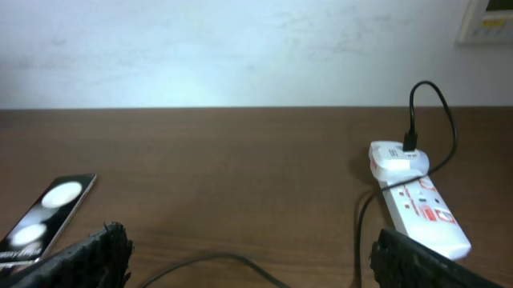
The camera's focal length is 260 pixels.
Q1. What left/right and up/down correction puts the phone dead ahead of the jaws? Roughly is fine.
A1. left: 297 mm and down: 188 mm

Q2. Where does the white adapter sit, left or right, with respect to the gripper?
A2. right

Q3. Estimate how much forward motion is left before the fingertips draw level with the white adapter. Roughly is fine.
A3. 170 mm

